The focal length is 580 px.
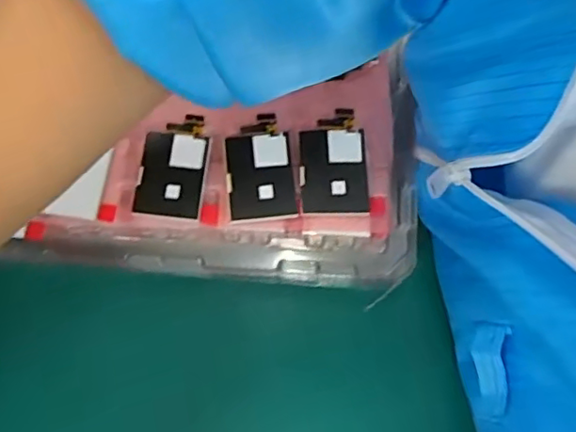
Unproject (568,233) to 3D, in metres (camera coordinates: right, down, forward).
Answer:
(0.098, 0.006, 0.210)

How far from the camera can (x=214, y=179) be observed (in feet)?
1.013

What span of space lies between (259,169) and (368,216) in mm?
61

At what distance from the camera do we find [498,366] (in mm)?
275

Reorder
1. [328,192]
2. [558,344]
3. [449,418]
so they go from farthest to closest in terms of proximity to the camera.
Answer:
[449,418], [328,192], [558,344]

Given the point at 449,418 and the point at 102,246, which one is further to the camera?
the point at 449,418

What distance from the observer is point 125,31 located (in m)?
0.183

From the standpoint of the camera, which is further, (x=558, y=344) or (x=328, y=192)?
(x=328, y=192)

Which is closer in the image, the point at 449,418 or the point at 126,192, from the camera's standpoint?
the point at 126,192

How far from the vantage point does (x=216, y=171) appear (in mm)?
310

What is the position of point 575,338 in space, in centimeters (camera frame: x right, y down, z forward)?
(10.2, 4.3, 21.7)

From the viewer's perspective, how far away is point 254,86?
228 mm

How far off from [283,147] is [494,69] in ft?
0.383

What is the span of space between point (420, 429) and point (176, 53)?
0.828 ft

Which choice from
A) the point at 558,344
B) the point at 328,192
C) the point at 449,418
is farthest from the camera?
the point at 449,418

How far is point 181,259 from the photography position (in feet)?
1.007

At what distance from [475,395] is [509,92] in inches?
5.74

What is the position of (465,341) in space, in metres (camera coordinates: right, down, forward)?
(0.089, 0.062, 0.305)

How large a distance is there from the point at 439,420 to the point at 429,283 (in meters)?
0.080

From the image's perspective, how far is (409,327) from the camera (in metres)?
0.369

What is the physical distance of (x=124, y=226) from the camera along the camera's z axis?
30.2 cm

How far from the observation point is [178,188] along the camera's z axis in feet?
0.991
